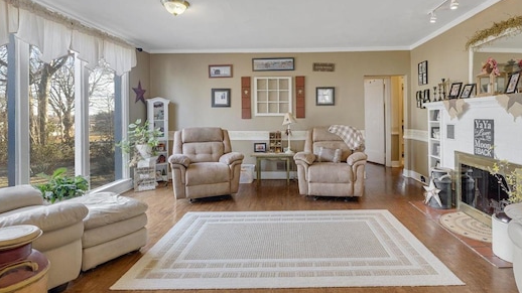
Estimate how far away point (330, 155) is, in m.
4.53
